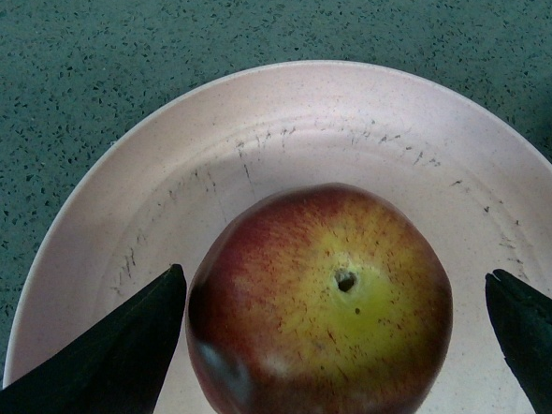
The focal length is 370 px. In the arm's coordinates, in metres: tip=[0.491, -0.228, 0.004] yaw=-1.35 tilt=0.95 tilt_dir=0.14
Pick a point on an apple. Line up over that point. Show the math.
Apple: at (318, 300)
Going straight down, the gripper lands at: (331, 280)
Gap right in the image: about -0.007 m
Gap up in the image: about -0.008 m
Image right, in the arm's axes = (cos(yaw), sin(yaw)) = (cos(-1.35), sin(-1.35)) = (0.219, -0.976)
Image up, in the arm's axes = (-sin(yaw), cos(yaw)) = (0.976, 0.219)
Move = gap right * image right + gap up * image up = -0.007 * (0.219, -0.976) + (-0.008) * (0.976, 0.219) = (-0.009, 0.005) m
Target = tip + move = (0.491, -0.228) + (-0.009, 0.005) = (0.482, -0.223) m
Distance to move = sqrt((-0.009)^2 + 0.005^2) = 0.010 m
Lined up before the move (within 0.02 m)? 0.010 < 0.02, so yes
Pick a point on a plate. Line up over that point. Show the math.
Plate: at (281, 112)
Going straight down, the gripper lands at: (331, 280)
Gap right in the image: about -0.013 m
Gap up in the image: about 0.086 m
Image right, in the arm's axes = (cos(yaw), sin(yaw)) = (cos(-1.35), sin(-1.35)) = (0.219, -0.976)
Image up, in the arm's axes = (-sin(yaw), cos(yaw)) = (0.976, 0.219)
Move = gap right * image right + gap up * image up = -0.013 * (0.219, -0.976) + 0.086 * (0.976, 0.219) = (0.081, 0.032) m
Target = tip + move = (0.491, -0.228) + (0.081, 0.032) = (0.572, -0.196) m
Distance to move = sqrt(0.081^2 + 0.032^2) = 0.087 m
Lined up before the move (within 0.02 m)? 0.087 >= 0.02, so no
